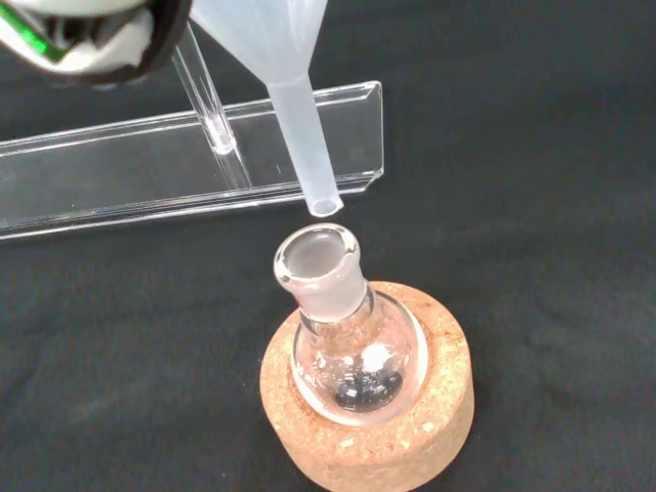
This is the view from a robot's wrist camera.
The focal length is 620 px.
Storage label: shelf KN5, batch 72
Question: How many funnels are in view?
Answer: There is one funnel.

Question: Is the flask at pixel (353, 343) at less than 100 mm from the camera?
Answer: No.

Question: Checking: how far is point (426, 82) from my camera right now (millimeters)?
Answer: From the viewpoint of this photo, point (426, 82) is 408 mm away.

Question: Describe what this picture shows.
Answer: A translucent plastic funnel is held above the open neck of a clear round glass flask resting on a cork ring, with a clear plastic stand behind them on a black surface.

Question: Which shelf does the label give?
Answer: The label gives shelf KN5.

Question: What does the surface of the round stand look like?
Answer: Speckled, grainy cork

